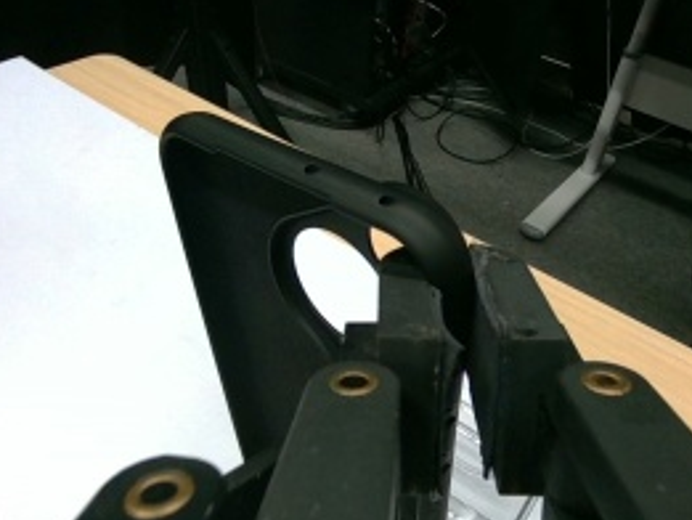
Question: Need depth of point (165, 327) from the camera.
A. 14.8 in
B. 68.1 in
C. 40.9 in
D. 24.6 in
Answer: A

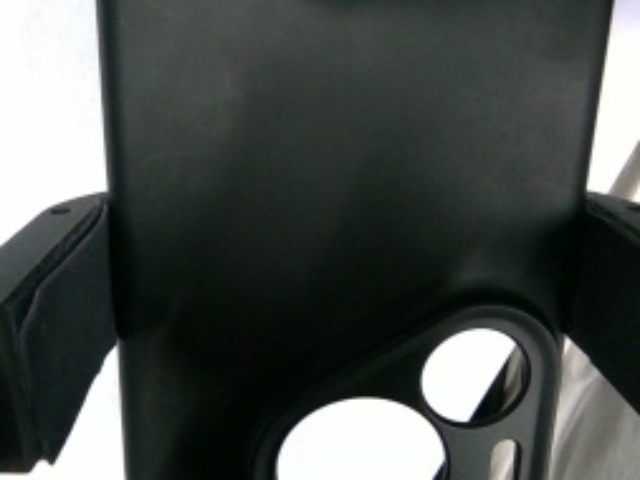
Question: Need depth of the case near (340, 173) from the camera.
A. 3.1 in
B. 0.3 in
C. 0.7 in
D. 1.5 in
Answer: A

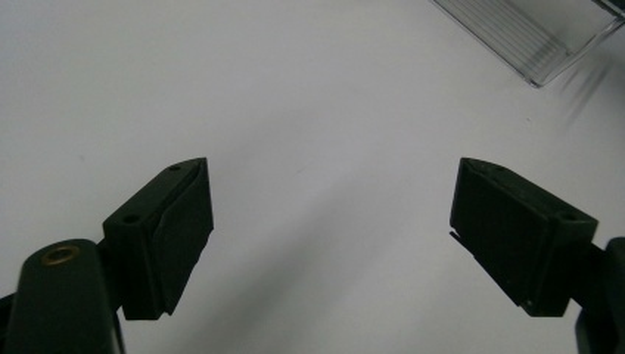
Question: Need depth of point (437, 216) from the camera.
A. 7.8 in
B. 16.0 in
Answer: A

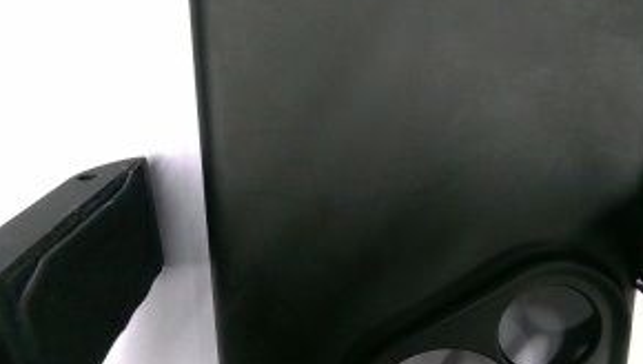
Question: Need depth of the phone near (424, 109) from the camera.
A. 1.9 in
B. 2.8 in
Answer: B

